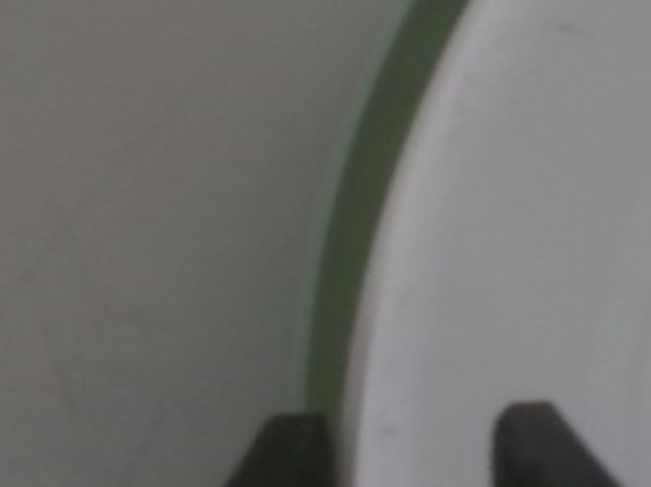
The camera is separated from the point at (552, 144) by 13.9 centimetres.
Looking at the point at (90, 382) and the point at (314, 422), what sits nearer the lens is the point at (314, 422).
The estimated distance from the point at (552, 144) to the point at (193, 325) is 4.9 centimetres.
Along the camera's viewing axis, the point at (44, 187) is 15.2 centimetres out.
The distance from the camera to the point at (193, 325) comes out to 15.8 centimetres.
In camera coordinates, the point at (566, 24) has a depth of 13.7 centimetres.
The point at (566, 24) lies at a distance from the point at (44, 187) of about 6.2 centimetres.
